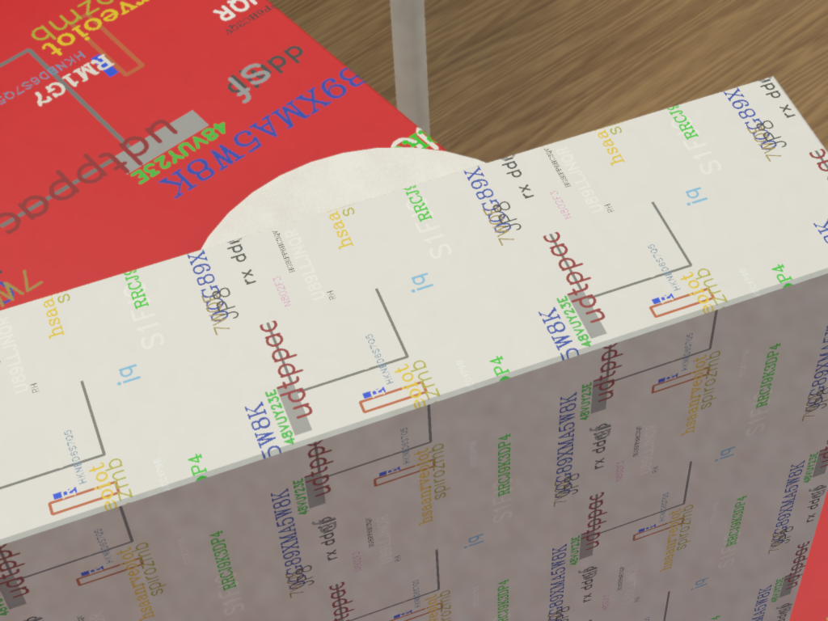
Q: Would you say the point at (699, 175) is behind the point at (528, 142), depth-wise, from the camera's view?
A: no
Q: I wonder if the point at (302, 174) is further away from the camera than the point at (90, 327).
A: yes
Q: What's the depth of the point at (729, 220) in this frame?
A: approx. 36.7 centimeters
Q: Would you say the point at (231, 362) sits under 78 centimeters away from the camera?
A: yes
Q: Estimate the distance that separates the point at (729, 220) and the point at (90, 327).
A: approx. 13.7 centimeters
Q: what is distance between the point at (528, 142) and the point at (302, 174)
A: approx. 93.4 centimeters
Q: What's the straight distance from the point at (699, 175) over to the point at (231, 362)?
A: approx. 11.1 centimeters
